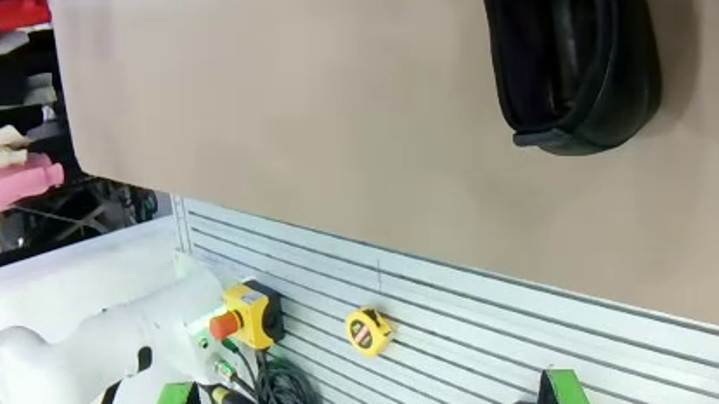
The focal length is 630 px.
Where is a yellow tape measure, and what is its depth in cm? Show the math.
Pixel: (366, 326)
Edge pixels: (351, 313), (386, 348)
Size in pixels = √((386 - 351)² + (348 - 313)²) = 49 px
Real size ≈ 6.1 cm
Distance = focal length · real size / size in pixels = 630 · 6.1 / 49 = 78.4 cm
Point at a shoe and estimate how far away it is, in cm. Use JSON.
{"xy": [574, 45], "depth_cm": 31.6}
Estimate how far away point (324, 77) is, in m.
0.516
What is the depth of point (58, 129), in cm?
192.3
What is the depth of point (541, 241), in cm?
40.7
